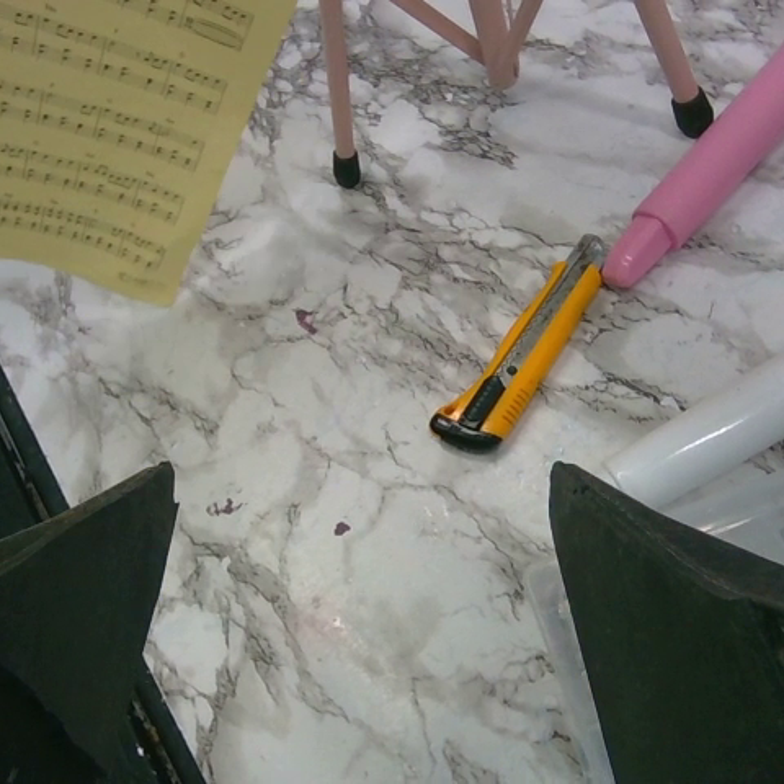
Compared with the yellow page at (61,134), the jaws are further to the right in the image.
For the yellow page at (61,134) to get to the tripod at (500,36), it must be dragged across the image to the right.
